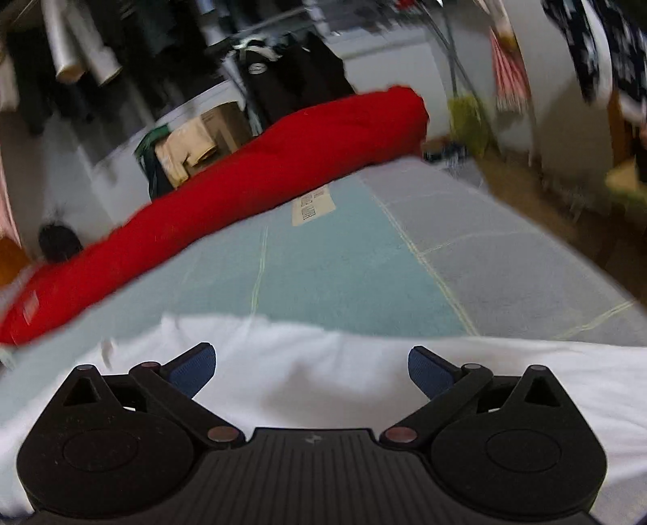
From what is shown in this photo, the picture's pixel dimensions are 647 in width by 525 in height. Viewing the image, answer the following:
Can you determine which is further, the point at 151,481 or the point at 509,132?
the point at 509,132

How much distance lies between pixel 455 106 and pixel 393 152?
1608 mm

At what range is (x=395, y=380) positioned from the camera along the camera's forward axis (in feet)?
0.636

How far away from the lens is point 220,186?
0.587m

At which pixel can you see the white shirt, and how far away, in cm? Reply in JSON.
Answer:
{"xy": [324, 372], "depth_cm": 22.3}

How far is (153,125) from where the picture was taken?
1972 millimetres

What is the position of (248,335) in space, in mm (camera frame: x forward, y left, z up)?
(286, 65, -55)

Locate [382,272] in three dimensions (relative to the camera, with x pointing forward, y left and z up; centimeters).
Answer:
(29.6, -6.7, 0.7)

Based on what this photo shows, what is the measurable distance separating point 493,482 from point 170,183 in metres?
1.966

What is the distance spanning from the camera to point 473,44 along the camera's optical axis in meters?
1.231

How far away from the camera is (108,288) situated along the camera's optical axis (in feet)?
2.055

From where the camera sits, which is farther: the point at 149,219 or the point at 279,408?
the point at 149,219

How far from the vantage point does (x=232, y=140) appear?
5.268 ft

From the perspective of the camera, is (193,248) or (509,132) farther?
(509,132)

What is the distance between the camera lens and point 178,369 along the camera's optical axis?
0.099 meters

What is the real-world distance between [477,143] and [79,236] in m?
3.003

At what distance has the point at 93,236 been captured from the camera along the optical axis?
6.701 ft

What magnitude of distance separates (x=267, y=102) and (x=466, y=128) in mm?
1328
